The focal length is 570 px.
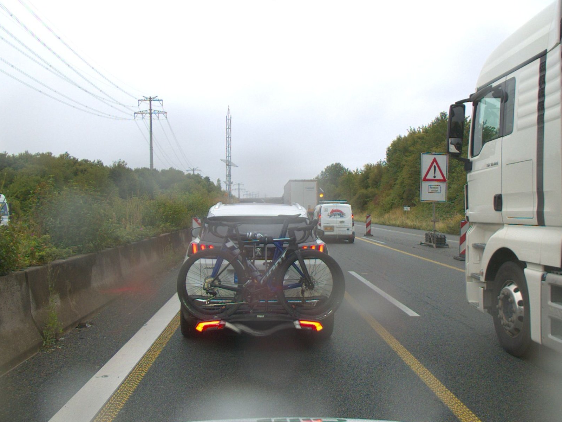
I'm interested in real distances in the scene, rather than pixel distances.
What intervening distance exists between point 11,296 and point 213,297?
2021mm

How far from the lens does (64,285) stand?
7.19 meters

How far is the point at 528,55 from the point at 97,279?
6.54m

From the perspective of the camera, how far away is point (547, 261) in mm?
5362

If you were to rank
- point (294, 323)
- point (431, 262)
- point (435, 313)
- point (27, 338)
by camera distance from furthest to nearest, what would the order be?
point (431, 262) → point (435, 313) → point (27, 338) → point (294, 323)

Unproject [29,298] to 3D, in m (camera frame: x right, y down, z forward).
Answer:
(-2.74, 0.91, 6.14)

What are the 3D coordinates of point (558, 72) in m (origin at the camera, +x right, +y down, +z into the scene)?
(2.57, -1.22, 5.30)

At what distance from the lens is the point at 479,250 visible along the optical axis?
23.4ft

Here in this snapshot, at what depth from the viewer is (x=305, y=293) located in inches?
236

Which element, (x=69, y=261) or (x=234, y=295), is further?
(x=69, y=261)

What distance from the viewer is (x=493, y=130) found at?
704 cm

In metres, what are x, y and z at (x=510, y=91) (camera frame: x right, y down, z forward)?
(2.54, -1.25, 6.31)

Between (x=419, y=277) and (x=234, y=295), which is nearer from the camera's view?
(x=234, y=295)

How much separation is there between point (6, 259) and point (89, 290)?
8.68ft

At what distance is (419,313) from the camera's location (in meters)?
8.56

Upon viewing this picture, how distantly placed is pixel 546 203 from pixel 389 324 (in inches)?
115

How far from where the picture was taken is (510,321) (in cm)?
625

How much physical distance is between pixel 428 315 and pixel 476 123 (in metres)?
2.85

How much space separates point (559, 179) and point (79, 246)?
22.2ft

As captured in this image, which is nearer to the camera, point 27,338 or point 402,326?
point 27,338

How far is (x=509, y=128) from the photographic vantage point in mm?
6806

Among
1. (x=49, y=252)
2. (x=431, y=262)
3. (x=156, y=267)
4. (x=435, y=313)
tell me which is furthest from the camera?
(x=431, y=262)

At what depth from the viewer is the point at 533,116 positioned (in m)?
5.66
